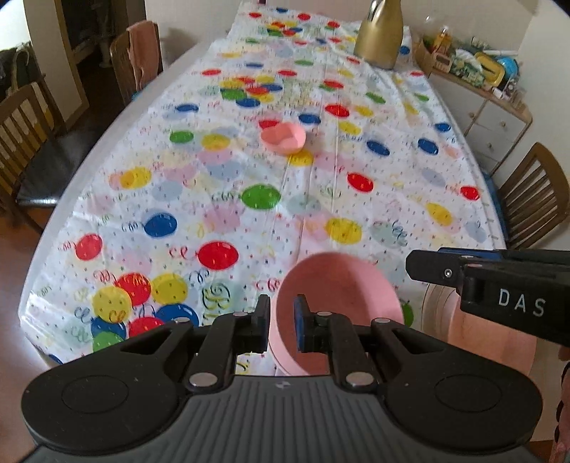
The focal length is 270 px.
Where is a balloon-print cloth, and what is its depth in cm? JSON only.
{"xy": [249, 199], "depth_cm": 35.4}
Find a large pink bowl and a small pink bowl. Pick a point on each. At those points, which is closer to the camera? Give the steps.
Large pink bowl: pixel (338, 299), depth: about 18.5 cm
Small pink bowl: pixel (284, 138), depth: about 42.2 cm
Depths: 18.5 < 42.2
Closer to the camera: large pink bowl
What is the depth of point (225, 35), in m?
0.714
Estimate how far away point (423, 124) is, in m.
0.513
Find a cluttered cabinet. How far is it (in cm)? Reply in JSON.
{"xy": [474, 71], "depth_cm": 68.9}
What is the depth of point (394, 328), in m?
0.087
